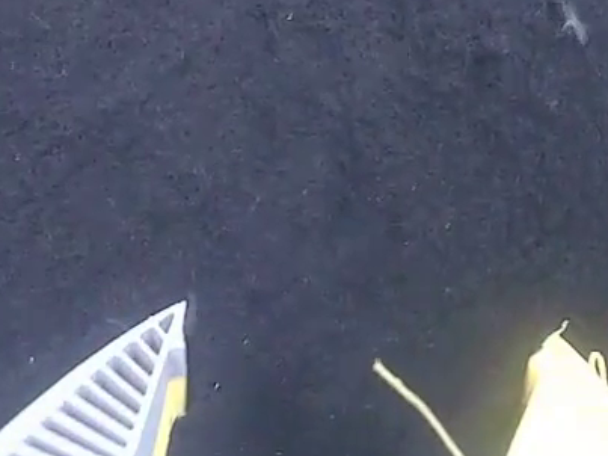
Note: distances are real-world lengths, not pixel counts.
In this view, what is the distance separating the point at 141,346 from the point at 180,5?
11.2cm

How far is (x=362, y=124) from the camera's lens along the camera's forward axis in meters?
0.201

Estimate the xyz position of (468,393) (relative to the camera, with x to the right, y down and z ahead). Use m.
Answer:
(0.046, 0.047, 0.196)

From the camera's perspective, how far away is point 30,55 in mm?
182

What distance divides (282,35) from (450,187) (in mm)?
66

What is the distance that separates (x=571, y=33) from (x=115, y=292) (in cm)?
16.1

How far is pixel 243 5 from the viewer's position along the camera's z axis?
0.648 feet

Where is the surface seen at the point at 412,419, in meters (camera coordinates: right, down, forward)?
(0.030, 0.053, 0.191)

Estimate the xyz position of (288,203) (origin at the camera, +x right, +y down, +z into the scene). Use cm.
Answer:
(-0.4, -0.7, 19.2)

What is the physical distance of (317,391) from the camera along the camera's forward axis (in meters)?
0.186

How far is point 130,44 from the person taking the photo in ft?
0.618

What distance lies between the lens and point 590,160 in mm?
217

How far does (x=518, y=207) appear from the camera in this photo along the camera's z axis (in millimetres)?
209

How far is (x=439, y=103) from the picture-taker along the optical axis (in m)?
0.207

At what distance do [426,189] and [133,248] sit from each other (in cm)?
8.5

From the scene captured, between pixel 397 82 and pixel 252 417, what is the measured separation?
105mm

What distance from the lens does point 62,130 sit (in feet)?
0.592

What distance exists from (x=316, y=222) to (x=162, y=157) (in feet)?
0.152
